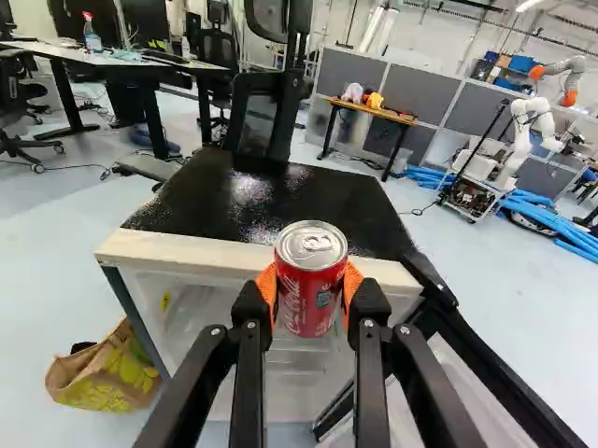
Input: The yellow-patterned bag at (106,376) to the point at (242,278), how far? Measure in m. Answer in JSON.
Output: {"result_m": 0.713}
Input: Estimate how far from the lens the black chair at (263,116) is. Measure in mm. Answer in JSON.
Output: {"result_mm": 709}
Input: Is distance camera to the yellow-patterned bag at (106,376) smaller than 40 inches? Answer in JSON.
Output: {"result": true}
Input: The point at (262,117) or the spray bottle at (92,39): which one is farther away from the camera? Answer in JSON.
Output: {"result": "spray bottle at (92,39)"}
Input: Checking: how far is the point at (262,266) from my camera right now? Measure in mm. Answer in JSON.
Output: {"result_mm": 295}
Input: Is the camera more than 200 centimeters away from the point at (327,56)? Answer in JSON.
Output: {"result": true}
